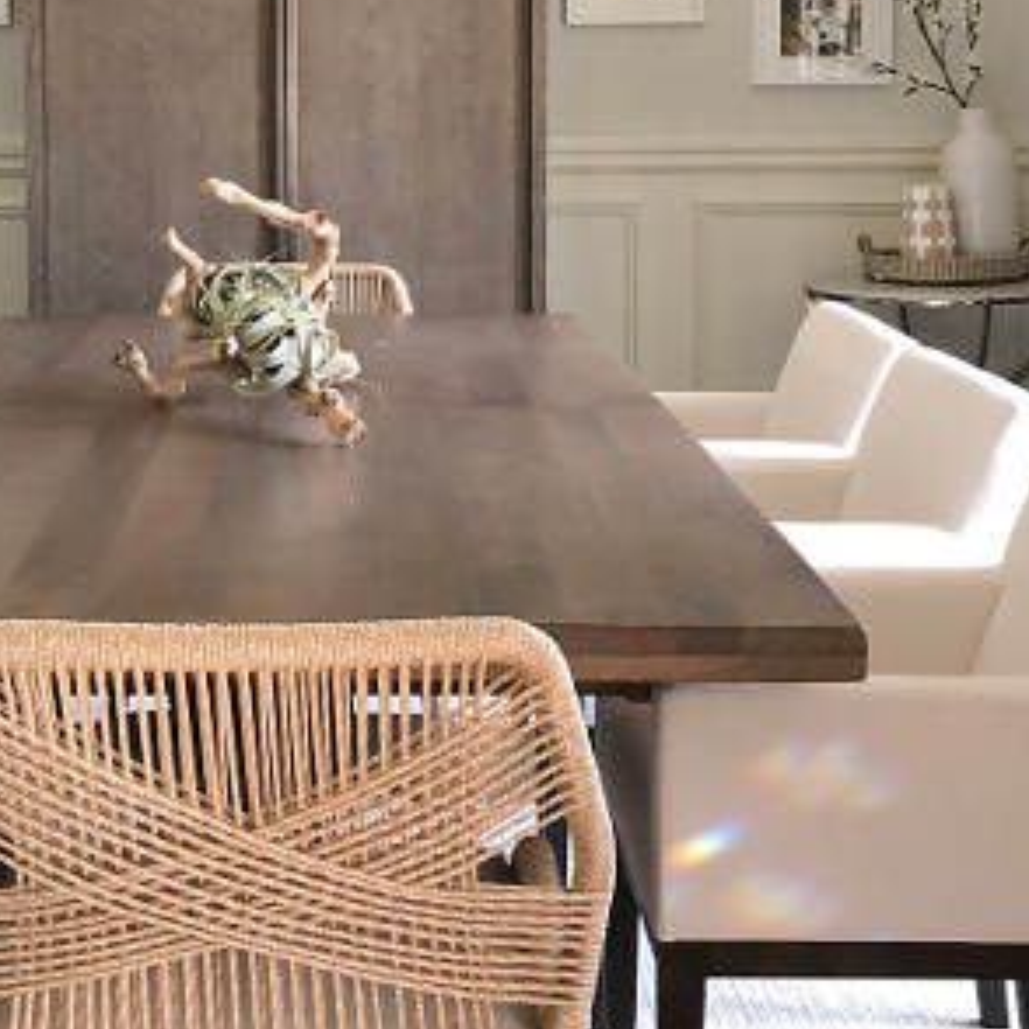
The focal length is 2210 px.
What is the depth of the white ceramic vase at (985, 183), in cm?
495.7
